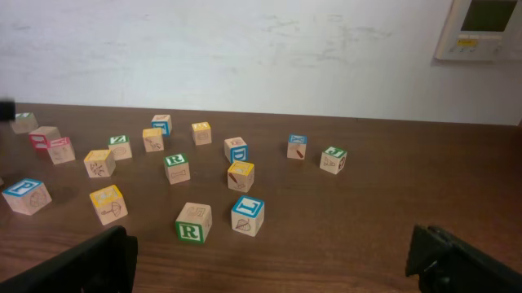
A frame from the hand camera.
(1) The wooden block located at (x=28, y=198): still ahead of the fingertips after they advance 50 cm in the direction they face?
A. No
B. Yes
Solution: A
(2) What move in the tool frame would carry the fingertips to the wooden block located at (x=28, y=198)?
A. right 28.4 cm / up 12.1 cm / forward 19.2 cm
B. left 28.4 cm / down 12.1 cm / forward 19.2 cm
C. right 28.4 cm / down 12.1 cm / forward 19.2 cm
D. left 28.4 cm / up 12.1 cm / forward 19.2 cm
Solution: B
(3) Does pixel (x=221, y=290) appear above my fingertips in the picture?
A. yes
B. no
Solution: B
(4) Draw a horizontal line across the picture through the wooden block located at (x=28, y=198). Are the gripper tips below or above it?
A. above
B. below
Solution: B
